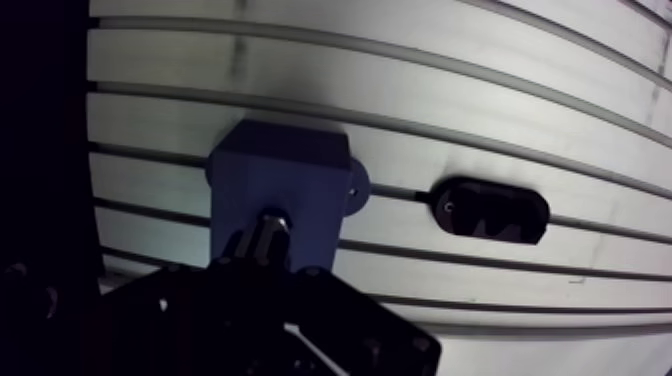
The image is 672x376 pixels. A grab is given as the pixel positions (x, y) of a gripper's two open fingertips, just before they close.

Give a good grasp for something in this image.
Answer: [[485, 242], [501, 179]]

